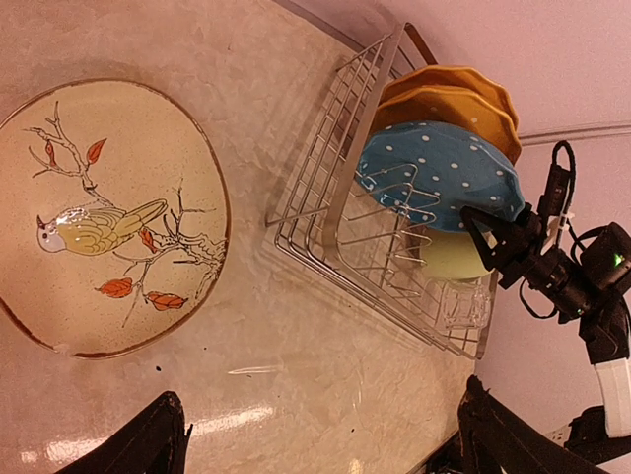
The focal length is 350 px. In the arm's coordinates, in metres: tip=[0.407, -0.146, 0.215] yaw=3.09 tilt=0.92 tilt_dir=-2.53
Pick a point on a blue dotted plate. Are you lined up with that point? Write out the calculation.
Blue dotted plate: pixel (424, 170)
Going straight down, the gripper lands at: (134, 322)
Offset right in the picture ≈ 0.269 m
Offset up in the picture ≈ 0.138 m
Picture right, in the arm's axes = (cos(yaw), sin(yaw)) = (cos(3.09), sin(3.09)) = (-0.999, 0.052)
Picture up, in the arm's axes = (-sin(yaw), cos(yaw)) = (-0.052, -0.999)
Move = offset right × picture right + offset up × picture up = 0.269 × (-0.999, 0.052) + 0.138 × (-0.052, -0.999) = (-0.276, -0.124) m
Target = tip + move = (0.407, -0.146) + (-0.276, -0.124) = (0.131, -0.270) m
Length of the move = √((-0.276)² + (-0.124)²) = 0.303 m
Lined up (within 0.02 m)? 0.303 ≥ 0.02, so no
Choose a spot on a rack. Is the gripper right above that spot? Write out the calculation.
Rack: pixel (358, 242)
Going straight down, the gripper lands at: (134, 322)
Offset right in the picture ≈ 0.280 m
Offset up in the picture ≈ 0.065 m
Picture right, in the arm's axes = (cos(yaw), sin(yaw)) = (cos(3.09), sin(3.09)) = (-0.999, 0.052)
Picture up, in the arm's axes = (-sin(yaw), cos(yaw)) = (-0.052, -0.999)
Move = offset right × picture right + offset up × picture up = 0.280 × (-0.999, 0.052) + 0.065 × (-0.052, -0.999) = (-0.283, -0.050) m
Target = tip + move = (0.407, -0.146) + (-0.283, -0.050) = (0.124, -0.196) m
Length of the move = √((-0.283)² + (-0.050)²) = 0.287 m
Lined up (within 0.02 m)? 0.287 ≥ 0.02, so no
